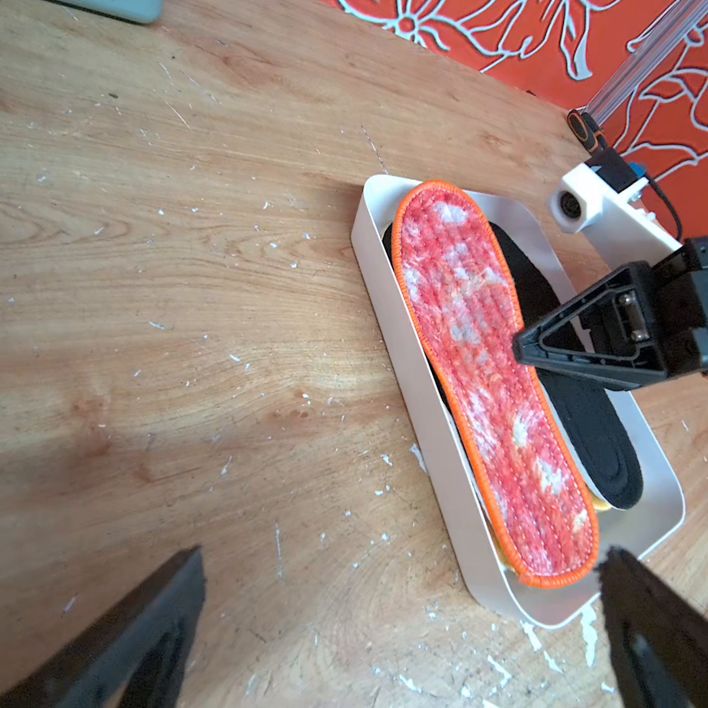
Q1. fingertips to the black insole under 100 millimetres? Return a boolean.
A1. false

